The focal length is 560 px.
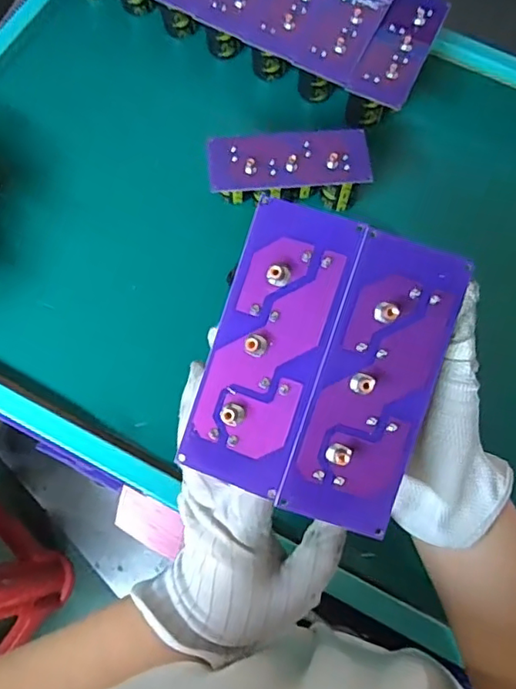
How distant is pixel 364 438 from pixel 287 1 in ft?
1.499

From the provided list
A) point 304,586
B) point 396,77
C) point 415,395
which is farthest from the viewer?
point 396,77

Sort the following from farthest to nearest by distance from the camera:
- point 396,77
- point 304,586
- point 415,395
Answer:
point 396,77 → point 304,586 → point 415,395

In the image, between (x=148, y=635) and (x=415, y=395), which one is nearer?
(x=415, y=395)

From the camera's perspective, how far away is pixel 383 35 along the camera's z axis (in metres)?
0.523

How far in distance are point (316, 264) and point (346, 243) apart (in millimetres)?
17

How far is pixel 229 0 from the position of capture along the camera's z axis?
535mm

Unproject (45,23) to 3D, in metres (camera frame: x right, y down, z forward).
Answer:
(-0.217, -0.329, 0.570)

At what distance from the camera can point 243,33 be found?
0.535 metres

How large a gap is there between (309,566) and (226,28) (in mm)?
492

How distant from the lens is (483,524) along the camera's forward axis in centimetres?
30.1

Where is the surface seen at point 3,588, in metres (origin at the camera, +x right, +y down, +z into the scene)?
(-0.472, 0.452, 1.048)

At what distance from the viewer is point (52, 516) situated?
1330 millimetres

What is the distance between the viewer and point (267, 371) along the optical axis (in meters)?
0.269

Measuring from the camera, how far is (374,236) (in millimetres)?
261

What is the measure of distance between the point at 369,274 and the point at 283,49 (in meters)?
0.363

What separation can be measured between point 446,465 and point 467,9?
150.8 cm

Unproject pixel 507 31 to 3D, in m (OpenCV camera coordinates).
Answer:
(0.636, -0.796, 1.405)

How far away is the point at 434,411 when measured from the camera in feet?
0.943

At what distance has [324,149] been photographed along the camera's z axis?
1.586ft

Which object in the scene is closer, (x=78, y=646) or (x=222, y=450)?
(x=222, y=450)

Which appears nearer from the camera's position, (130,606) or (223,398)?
(223,398)

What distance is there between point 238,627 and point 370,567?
6.66 inches
